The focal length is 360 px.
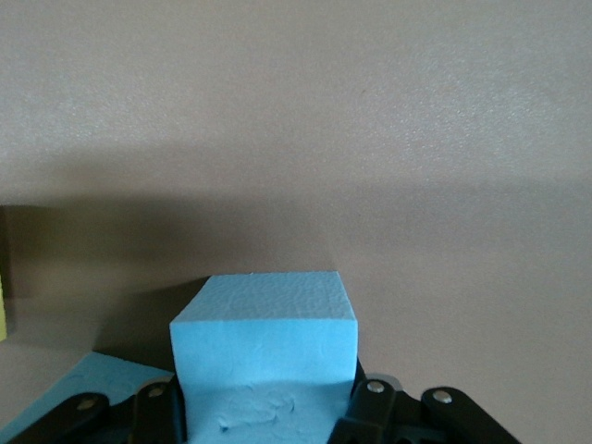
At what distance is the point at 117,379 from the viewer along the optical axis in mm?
156

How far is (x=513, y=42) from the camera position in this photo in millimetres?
155

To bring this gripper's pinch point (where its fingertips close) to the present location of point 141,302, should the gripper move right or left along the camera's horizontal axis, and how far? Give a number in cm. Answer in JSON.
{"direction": "left", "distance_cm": 6.3}

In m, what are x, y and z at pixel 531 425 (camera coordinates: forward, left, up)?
(0.182, -0.120, -0.104)

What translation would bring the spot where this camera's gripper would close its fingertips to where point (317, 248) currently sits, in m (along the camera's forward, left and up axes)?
(0.001, -0.020, 0.048)

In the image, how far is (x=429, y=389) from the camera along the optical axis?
0.361 ft

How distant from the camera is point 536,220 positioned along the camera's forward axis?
6.55 inches

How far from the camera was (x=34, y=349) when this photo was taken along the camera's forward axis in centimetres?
17.2

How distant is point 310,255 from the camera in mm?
165

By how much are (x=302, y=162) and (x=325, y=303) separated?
0.068 metres

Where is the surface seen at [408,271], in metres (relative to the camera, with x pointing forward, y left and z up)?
(0.169, -0.052, -0.023)

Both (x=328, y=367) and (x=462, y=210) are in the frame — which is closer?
(x=328, y=367)

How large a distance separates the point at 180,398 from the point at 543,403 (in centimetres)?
17.9

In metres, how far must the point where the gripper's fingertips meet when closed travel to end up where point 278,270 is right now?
0.038

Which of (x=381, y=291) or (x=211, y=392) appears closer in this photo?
(x=211, y=392)

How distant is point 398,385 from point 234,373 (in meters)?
0.099

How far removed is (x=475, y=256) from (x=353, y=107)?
0.090 m

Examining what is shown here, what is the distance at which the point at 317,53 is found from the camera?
0.154 metres

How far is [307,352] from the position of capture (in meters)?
0.106

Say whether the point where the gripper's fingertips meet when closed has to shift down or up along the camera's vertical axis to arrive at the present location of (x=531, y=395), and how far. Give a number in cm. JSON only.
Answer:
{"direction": "down", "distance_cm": 2.7}

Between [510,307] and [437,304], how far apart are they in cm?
3.6

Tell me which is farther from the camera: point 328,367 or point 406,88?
point 406,88

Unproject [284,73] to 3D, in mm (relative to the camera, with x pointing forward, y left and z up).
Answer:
(155, 6, 65)

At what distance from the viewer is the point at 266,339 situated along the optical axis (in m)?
0.105

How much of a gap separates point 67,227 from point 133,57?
0.082m
